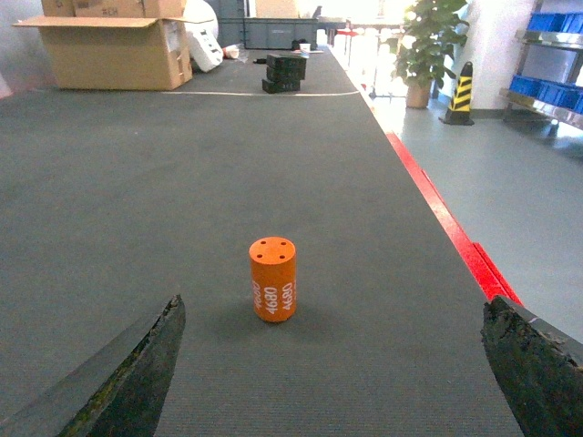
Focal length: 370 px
### What's the range from the camera to point (32, 145)? Roughly is fine.
That's 86 cm.

### What distance separates point (197, 413) from the camera? Roughly is fine.
Roughly 29 cm.

### What is the true 3D distance from point (237, 211) to point (320, 278)? Roughly is fine.
approx 21 cm

### From the camera, how far is point (320, 278)? Roughly is fine.
About 44 cm from the camera.

### What is the true 3D distance from point (285, 83) to point (32, 145)? Roughly is fine.
87 cm or so.

### Does the camera see point (202, 120) at a greater distance than point (314, 168)? Reply YES or NO.
YES.

### between point (285, 83) and point (237, 211) which is further from camera
Point (285, 83), I'd say.

### dist point (314, 168) to point (202, 120)? Roughly is fine.
Around 47 cm, point to point.

